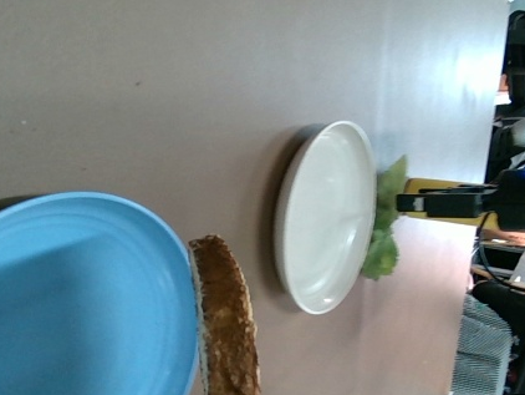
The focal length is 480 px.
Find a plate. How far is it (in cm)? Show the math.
Location: (327, 196)
Endpoints: (314, 313), (335, 123)
Apparent span = √((335 - 314)² + (313 - 123)²) = 191 px
Real span ≈ 20.3 cm
Depth = focal length × real span / apparent span = 480 × 20.3 / 191 = 51.0 cm
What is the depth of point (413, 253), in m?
0.903
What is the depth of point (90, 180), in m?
0.285
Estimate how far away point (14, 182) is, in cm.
24.7
